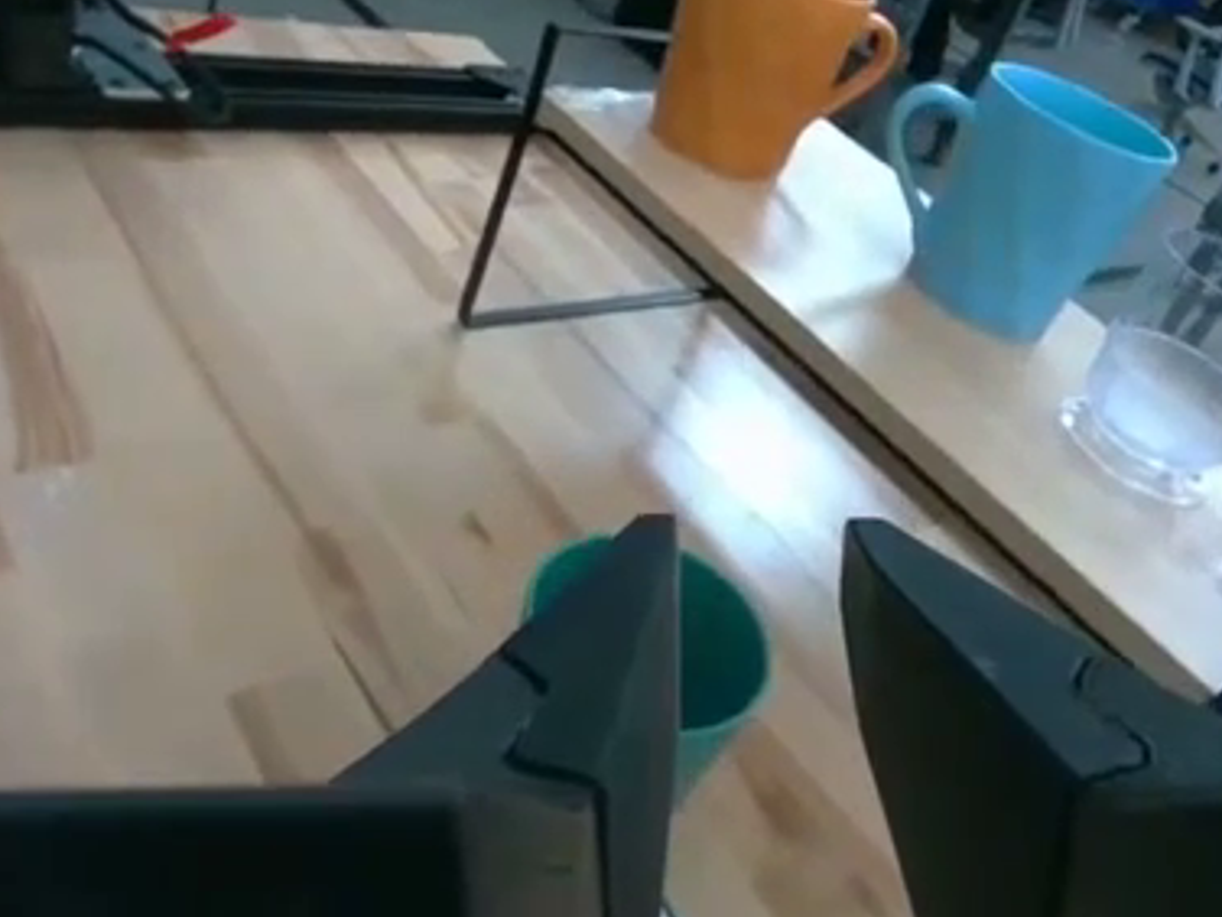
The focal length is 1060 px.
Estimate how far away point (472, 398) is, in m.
0.55
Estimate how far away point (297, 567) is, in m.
0.42
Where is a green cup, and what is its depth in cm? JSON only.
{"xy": [726, 648], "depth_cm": 34.8}
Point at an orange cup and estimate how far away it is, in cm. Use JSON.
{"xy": [775, 11], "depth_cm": 46.6}
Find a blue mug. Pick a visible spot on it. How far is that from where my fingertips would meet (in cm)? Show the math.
Where the fingertips would meet: pixel (790, 557), depth ≈ 10.9 cm
Blue mug: pixel (1057, 173), depth ≈ 43.1 cm
Ahead = object depth − fingertip depth = 43.1 − 10.9 = 32.2 cm
Right of the fingertips ≈ 14.0 cm
Down from the fingertips ≈ -10.1 cm
Distance = √(ahead² + right² + down²) = √(32.2² + 14.0² + (-10.1)²) = 36.5 cm
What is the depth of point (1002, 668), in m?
0.07
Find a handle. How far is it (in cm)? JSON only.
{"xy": [934, 95], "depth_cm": 45.4}
